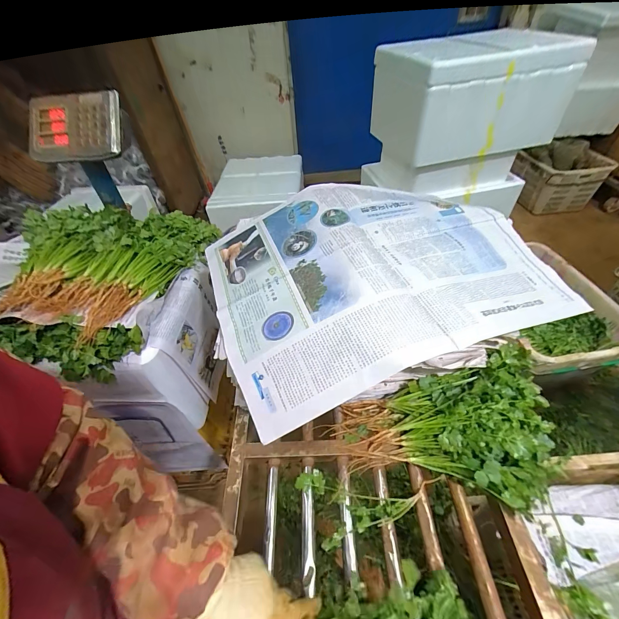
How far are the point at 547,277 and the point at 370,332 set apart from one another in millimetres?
356

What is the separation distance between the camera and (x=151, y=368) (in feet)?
1.749

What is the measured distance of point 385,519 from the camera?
1.465 ft

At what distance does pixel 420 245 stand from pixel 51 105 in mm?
986

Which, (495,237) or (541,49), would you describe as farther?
(541,49)

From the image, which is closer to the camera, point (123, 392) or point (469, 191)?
point (123, 392)

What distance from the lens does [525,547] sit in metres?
0.409

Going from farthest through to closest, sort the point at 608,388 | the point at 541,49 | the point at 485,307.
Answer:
the point at 608,388
the point at 541,49
the point at 485,307

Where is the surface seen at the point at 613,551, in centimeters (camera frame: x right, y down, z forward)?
(50.8, 40.4, 49.6)

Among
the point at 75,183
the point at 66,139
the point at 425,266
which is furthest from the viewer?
the point at 75,183

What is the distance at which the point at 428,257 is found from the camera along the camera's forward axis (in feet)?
1.472

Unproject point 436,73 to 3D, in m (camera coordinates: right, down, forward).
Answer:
(0.440, -0.817, 1.026)

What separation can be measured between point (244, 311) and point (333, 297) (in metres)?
0.133

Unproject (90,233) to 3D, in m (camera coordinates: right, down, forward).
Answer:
(-0.493, -0.171, 0.666)

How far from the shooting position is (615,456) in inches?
23.03

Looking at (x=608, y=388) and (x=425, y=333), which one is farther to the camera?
(x=608, y=388)

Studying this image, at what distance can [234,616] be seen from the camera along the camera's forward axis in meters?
0.287

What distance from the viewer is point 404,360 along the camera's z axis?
1.059 feet

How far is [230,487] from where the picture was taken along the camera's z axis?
0.479 metres

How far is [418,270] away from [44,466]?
47.2 cm

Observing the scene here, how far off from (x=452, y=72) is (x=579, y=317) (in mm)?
1234

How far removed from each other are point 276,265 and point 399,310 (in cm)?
20.7

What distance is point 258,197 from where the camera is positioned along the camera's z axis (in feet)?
6.477
